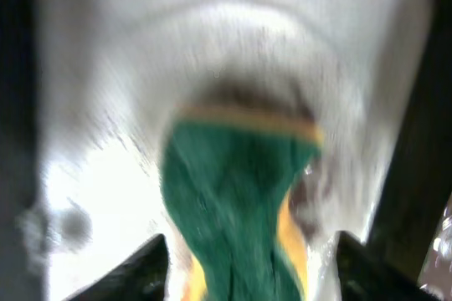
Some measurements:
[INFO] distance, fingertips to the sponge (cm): 3.7
